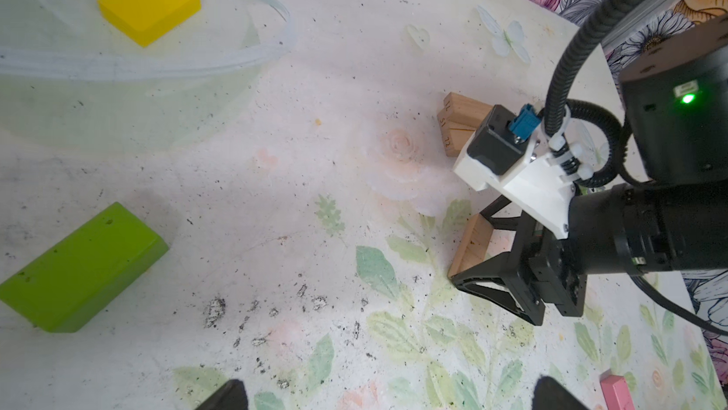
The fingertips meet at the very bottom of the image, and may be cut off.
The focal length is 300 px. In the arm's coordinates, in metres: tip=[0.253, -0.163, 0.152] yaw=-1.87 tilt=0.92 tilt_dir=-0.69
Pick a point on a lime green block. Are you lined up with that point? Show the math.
Lime green block: pixel (74, 279)
Going straight down, the gripper lands at: (300, 370)
Gap right in the image ≈ -0.122 m
Gap up in the image ≈ 0.045 m
Image right, in the arm's axes = (cos(yaw), sin(yaw)) = (cos(-1.87), sin(-1.87)) = (-0.295, -0.956)
Image up, in the arm's axes = (-sin(yaw), cos(yaw)) = (0.956, -0.295)
Move = gap right × image right + gap up × image up = -0.122 × (-0.295, -0.956) + 0.045 × (0.956, -0.295) = (0.079, 0.103) m
New position = tip + move = (0.253, -0.163) + (0.079, 0.103) = (0.332, -0.060) m
Length of the move = √(0.079² + 0.103²) = 0.130 m
Lined up (within 0.02 m)? 0.130 ≥ 0.02, so no
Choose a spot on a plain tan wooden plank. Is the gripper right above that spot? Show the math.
Plain tan wooden plank: pixel (477, 235)
Going straight down, the gripper lands at: (300, 370)
Gap right in the image ≈ 0.163 m
Gap up in the image ≈ 0.114 m
Image right, in the arm's axes = (cos(yaw), sin(yaw)) = (cos(-1.87), sin(-1.87)) = (-0.295, -0.956)
Image up, in the arm's axes = (-sin(yaw), cos(yaw)) = (0.956, -0.295)
Move = gap right × image right + gap up × image up = 0.163 × (-0.295, -0.956) + 0.114 × (0.956, -0.295) = (0.061, -0.189) m
New position = tip + move = (0.253, -0.163) + (0.061, -0.189) = (0.314, -0.352) m
Length of the move = √(0.061² + (-0.189)²) = 0.199 m
Lined up (within 0.02 m)? 0.199 ≥ 0.02, so no
